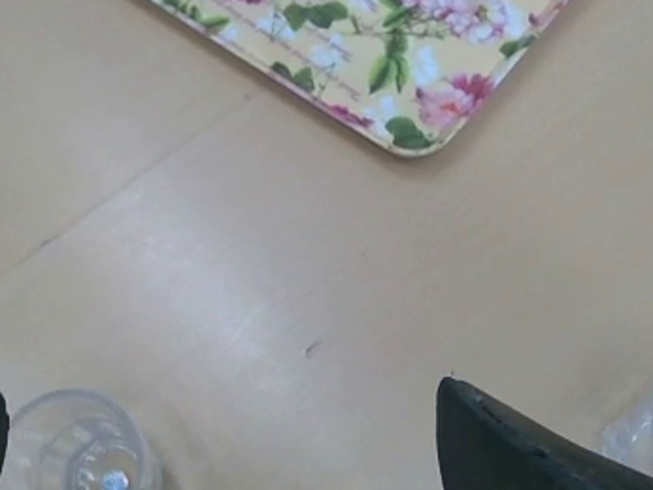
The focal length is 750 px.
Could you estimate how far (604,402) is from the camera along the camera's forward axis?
0.36 metres

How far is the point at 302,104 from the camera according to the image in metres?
0.43

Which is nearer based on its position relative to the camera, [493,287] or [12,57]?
[493,287]

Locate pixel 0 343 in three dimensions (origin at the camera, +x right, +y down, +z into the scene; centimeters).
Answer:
(-17.2, 5.2, 37.6)

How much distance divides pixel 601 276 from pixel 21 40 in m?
0.36

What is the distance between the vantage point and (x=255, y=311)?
1.248 ft

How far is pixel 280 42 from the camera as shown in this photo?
44.1 centimetres

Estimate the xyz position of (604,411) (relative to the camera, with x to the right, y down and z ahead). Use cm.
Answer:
(13.0, 7.9, 35.8)

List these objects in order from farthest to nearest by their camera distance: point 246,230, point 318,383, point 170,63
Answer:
1. point 170,63
2. point 246,230
3. point 318,383

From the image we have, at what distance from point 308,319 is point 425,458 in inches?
3.49

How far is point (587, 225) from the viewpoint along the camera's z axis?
15.56 inches

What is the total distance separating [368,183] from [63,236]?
169 millimetres

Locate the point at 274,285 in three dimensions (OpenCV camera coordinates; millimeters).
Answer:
(-27, 21, 386)

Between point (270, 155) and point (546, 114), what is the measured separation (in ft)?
0.49

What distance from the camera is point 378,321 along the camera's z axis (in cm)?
37.7

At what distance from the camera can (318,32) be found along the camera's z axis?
442 mm

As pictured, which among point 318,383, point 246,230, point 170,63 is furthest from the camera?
point 170,63

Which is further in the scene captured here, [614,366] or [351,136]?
[351,136]

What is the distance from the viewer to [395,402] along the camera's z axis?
361 mm

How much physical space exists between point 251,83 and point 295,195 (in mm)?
76

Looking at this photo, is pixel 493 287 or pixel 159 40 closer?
pixel 493 287

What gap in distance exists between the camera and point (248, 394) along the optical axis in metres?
0.36

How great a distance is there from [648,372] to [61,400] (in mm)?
279
